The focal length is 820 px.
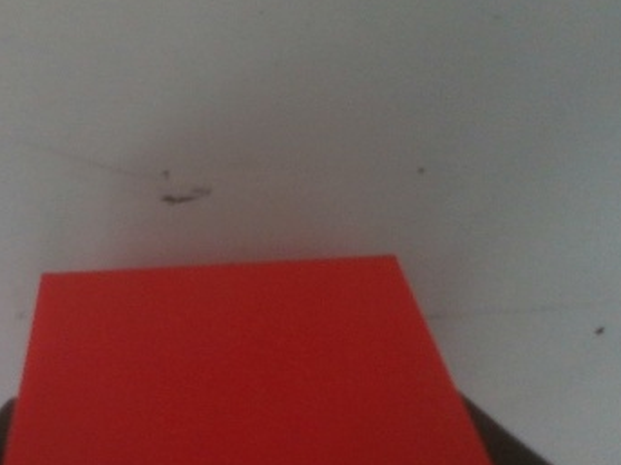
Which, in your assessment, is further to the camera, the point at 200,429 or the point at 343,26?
the point at 343,26

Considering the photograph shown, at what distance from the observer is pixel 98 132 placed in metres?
0.112

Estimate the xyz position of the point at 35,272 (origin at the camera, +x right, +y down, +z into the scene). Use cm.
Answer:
(-4.1, 0.6, 11.8)

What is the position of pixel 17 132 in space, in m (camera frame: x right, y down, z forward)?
(-0.040, -0.014, 0.110)

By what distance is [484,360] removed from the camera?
133mm

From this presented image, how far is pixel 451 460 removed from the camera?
8.6 centimetres

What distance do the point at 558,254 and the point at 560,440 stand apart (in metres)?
0.034

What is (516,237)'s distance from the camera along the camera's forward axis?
126 mm

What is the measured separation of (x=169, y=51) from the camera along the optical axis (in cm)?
10.9

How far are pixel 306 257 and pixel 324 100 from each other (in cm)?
2.4

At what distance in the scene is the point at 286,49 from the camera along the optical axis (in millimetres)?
112

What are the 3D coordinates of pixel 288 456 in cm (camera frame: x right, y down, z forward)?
(-0.2, 2.2, 8.2)

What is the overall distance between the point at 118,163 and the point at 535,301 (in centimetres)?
6.7

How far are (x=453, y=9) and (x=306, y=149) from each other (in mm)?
27

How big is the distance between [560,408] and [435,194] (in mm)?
44

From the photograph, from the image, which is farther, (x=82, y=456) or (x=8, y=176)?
(x=8, y=176)

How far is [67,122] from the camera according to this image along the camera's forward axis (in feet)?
0.363

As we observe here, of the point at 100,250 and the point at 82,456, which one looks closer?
the point at 82,456

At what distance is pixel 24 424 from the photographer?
0.084 metres

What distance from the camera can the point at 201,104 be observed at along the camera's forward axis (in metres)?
0.112
